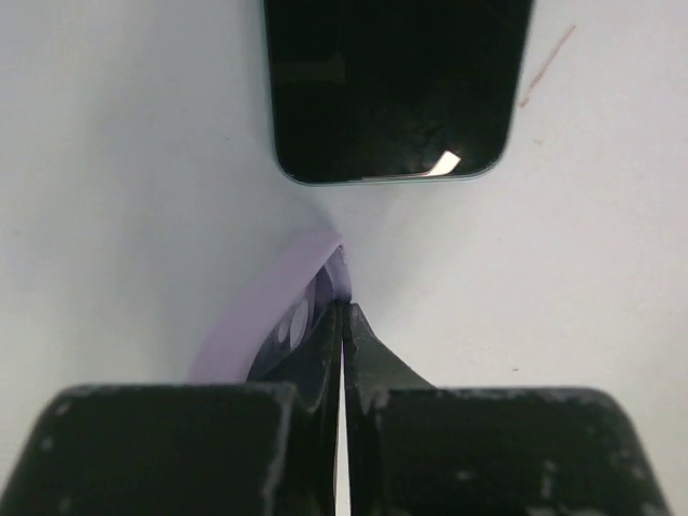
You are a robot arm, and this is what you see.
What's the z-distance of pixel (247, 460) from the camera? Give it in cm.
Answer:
~3.0cm
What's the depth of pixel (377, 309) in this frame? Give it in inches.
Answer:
~6.0in
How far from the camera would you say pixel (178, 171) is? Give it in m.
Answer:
~0.119m
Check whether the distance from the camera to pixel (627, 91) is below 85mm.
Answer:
no
